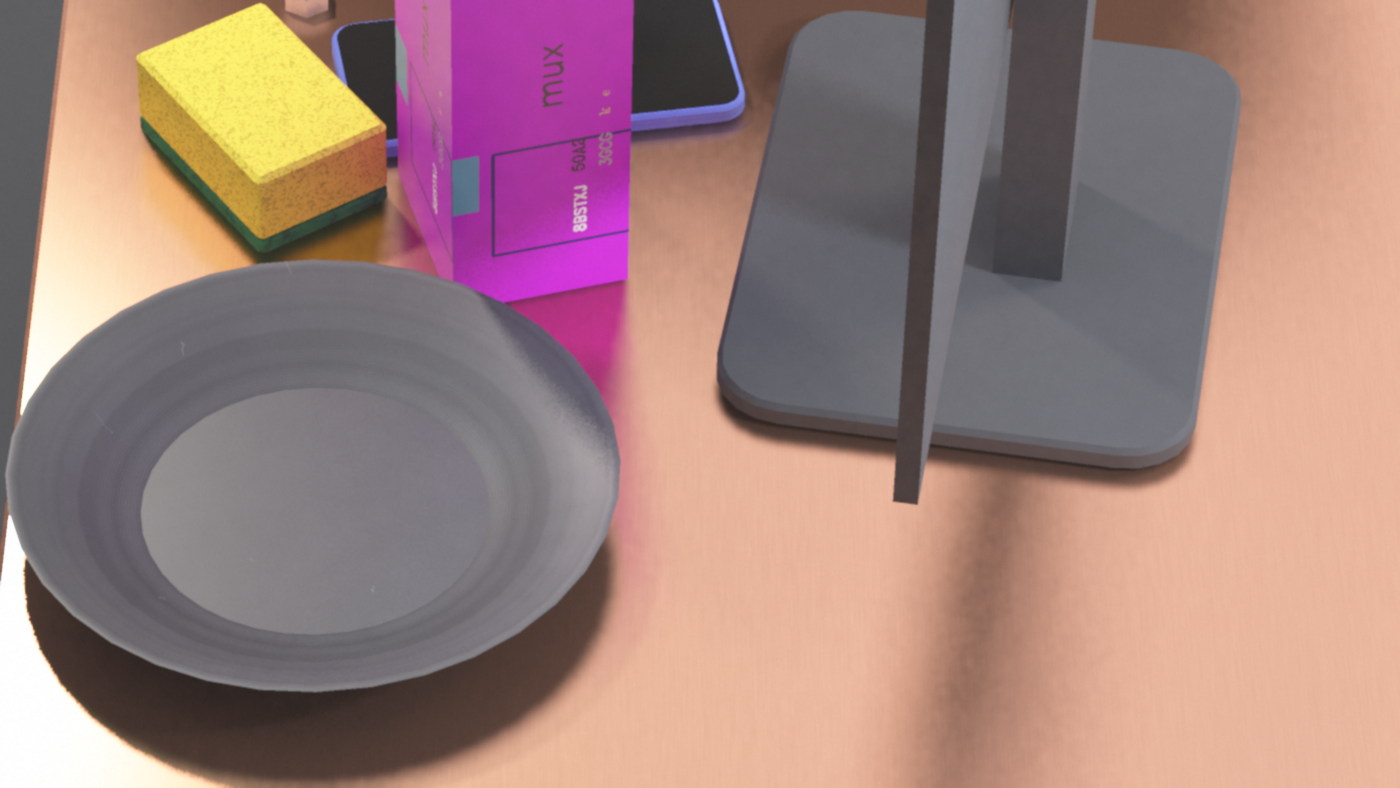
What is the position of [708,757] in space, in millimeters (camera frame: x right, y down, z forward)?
(3, 120, 1832)

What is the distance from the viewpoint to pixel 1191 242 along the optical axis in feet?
6.58

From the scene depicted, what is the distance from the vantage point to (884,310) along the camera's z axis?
197.5 cm

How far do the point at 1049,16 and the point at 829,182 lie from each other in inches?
5.85

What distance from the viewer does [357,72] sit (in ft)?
6.77

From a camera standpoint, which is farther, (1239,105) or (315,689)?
(1239,105)

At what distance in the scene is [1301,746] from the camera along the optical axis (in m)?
1.84

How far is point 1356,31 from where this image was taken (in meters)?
2.11

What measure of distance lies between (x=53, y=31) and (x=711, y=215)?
1077 mm

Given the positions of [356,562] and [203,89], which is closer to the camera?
[356,562]

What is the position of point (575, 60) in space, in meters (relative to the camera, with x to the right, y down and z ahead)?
(-0.043, -0.115, 1.917)

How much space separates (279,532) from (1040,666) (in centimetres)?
26.3

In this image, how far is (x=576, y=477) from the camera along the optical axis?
190.0 centimetres

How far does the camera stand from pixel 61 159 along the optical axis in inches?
80.19

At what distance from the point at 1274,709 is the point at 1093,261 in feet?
0.70

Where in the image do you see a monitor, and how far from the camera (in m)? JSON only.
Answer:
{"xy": [1045, 245], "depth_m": 1.977}

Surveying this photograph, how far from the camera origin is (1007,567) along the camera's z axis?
1898mm

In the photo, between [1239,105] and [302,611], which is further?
[1239,105]
